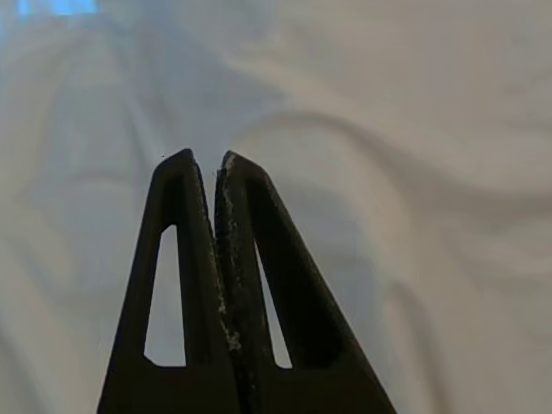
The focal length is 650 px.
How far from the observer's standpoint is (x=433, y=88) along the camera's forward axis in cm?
40.1

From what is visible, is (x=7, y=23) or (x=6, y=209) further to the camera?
(x=7, y=23)

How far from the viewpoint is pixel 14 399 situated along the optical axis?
41.3 centimetres

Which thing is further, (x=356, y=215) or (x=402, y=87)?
(x=402, y=87)

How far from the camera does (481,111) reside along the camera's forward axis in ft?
1.324

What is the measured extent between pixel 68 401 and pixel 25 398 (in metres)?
0.060

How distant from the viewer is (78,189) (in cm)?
43.5

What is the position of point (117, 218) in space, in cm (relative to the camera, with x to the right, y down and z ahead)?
(-10.6, 0.8, 42.1)

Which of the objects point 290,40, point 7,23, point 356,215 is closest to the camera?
point 356,215

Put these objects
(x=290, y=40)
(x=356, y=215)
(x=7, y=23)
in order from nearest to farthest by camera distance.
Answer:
(x=356, y=215) → (x=290, y=40) → (x=7, y=23)

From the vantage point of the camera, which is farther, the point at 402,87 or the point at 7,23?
the point at 7,23

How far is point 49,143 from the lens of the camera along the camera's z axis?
1.511 ft

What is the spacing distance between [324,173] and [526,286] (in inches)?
4.81

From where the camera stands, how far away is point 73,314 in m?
0.394

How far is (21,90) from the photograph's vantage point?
0.505 meters

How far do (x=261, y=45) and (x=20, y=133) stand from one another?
211mm

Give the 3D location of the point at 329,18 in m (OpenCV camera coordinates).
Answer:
(0.030, -0.114, 0.400)

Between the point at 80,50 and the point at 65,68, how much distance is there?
19mm

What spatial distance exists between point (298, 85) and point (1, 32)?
16.00 inches

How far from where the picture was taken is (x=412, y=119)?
1.293 ft

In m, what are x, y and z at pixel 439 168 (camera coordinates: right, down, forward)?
(0.090, -0.022, 0.389)

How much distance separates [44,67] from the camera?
0.513 m

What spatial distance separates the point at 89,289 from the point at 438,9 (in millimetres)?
274
